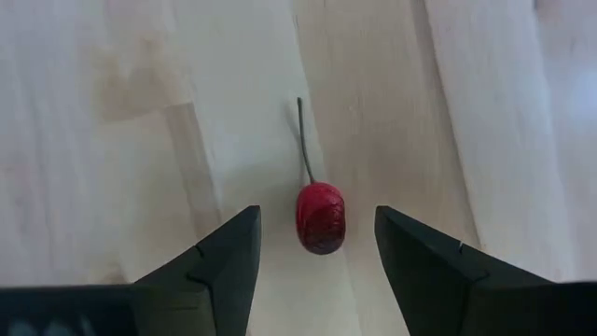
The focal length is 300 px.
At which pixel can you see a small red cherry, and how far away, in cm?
(320,217), 10.4 cm

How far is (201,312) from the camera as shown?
0.054 metres

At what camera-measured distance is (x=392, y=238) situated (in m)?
0.093

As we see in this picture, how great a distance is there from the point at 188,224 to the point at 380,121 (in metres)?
0.084

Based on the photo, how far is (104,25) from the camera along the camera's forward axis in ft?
0.378

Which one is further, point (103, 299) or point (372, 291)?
point (372, 291)

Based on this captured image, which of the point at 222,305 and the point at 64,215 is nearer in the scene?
the point at 222,305

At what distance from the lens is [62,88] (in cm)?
11.7

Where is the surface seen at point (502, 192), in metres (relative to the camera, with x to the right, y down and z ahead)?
(0.079, 0.010, 0.117)

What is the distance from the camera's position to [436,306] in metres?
0.071

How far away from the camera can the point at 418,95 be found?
115mm

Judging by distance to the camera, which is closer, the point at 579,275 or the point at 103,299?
the point at 103,299

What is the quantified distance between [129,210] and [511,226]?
0.150 metres

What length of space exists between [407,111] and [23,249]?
0.531 feet

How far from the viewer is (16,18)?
115mm

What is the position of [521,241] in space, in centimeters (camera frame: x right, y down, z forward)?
(8.8, 3.0, 11.8)

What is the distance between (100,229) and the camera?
12.1 cm

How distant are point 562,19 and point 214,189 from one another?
0.477ft
